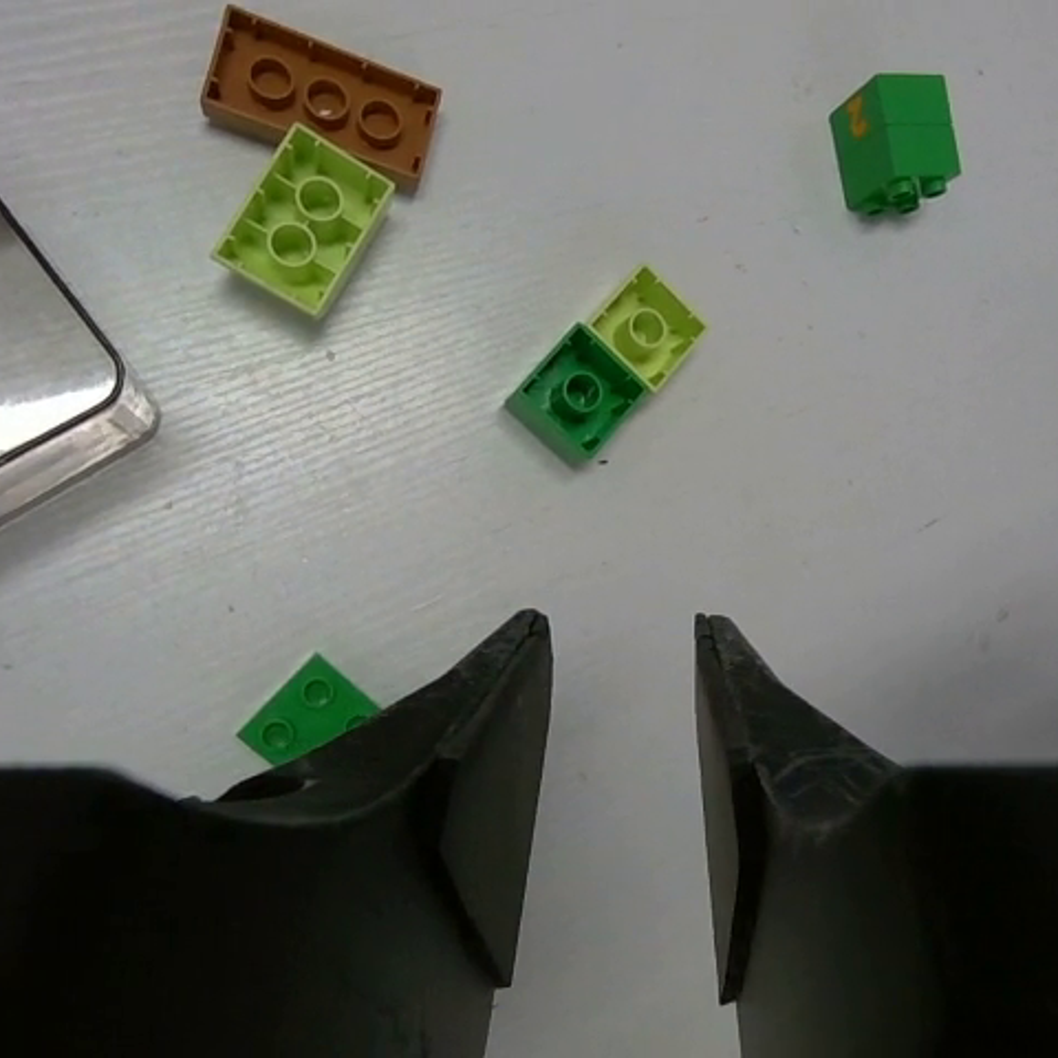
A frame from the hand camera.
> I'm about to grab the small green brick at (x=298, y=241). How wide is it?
About 0.034 m.
